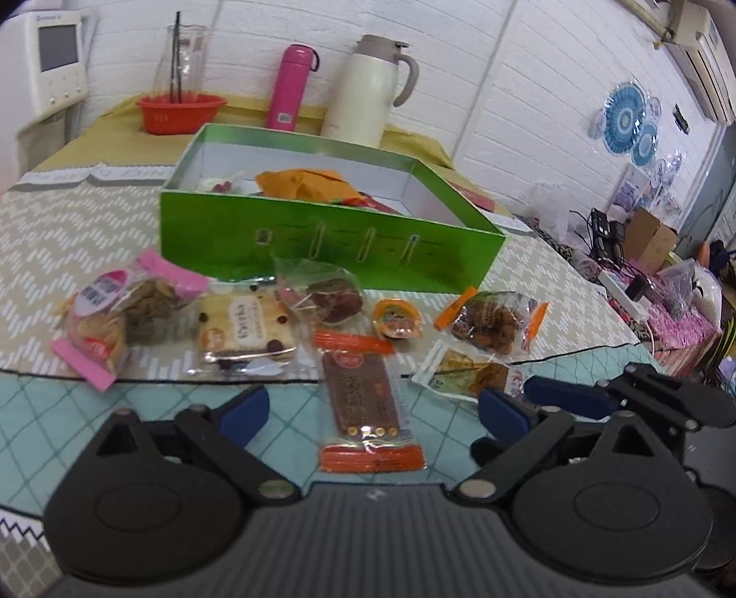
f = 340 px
Query: If you stood in front of the camera looking at it, would the red basin at (182, 112) be on your left?
Result: No
Query: Which direction should the pink biscuit packet at (105, 317) be nudged, right or left, to bring it sideways toward the orange packet at (308, 181) in the picture?
Result: Right
Query: If this picture were rotated 90 degrees clockwise, which of the pink flask or the orange packet at (308, 181) would be further left?
Result: The orange packet
Query: Which is horizontally closer to the image's right edge, the cracker packet at (244, 326) or the cream thermos jug?
Result: The cream thermos jug
Query: If this photo were flipped upside down, would the cream thermos jug appear above the pink biscuit packet at (105, 317)?
Result: No
